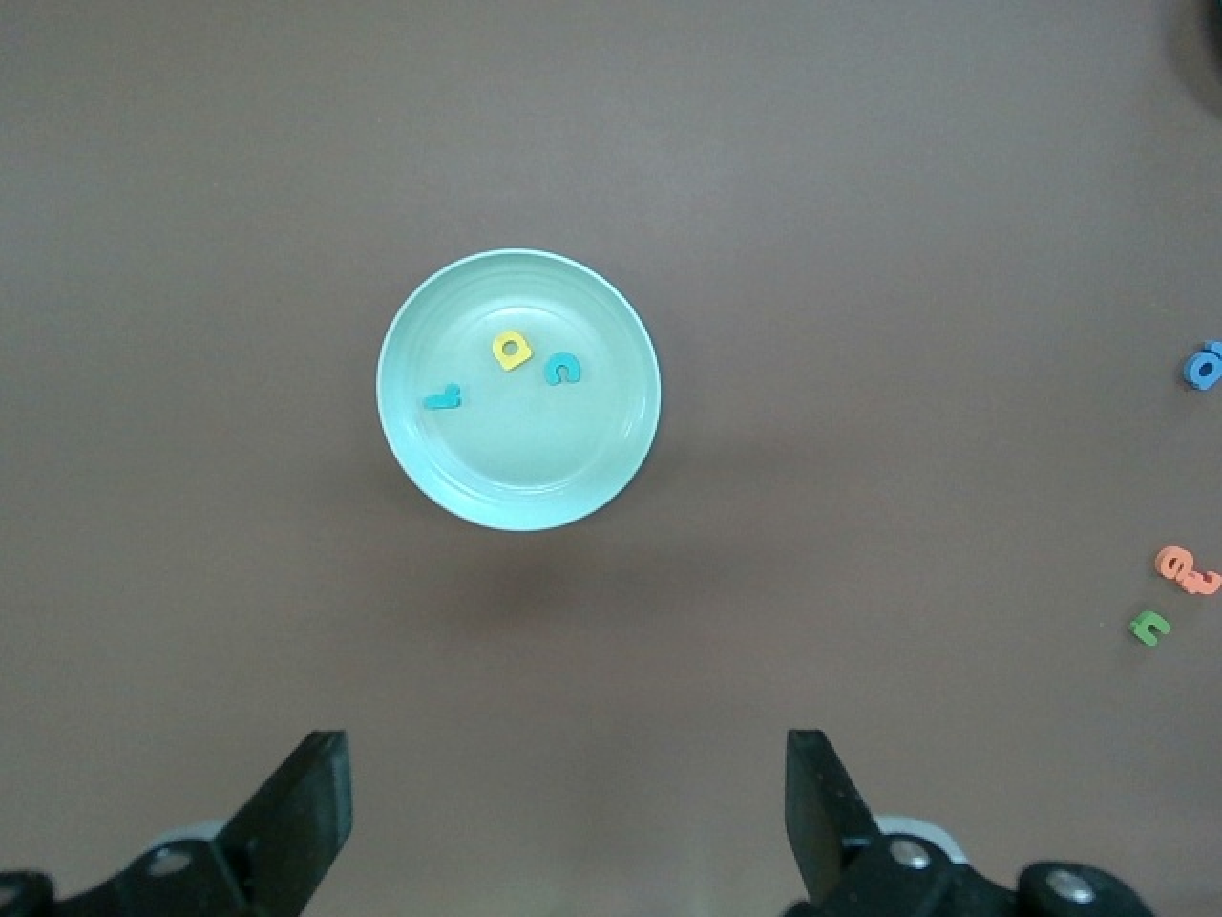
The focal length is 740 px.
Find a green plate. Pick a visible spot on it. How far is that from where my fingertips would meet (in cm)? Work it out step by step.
Where the fingertips would meet: pixel (570, 746), depth: about 16.4 cm
Green plate: pixel (516, 469), depth: about 55.0 cm
Ahead = object depth - fingertip depth = 55.0 - 16.4 = 38.6 cm
Right of the fingertips: about -6.4 cm
Down from the fingertips: about -6.1 cm
Straight-line distance = sqrt(ahead^2 + right^2 + down^2) = sqrt(38.6^2 + (-6.4)^2 + (-6.1)^2) = 39.6 cm
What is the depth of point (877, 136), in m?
0.508
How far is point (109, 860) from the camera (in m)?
0.620
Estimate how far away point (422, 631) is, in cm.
58.1
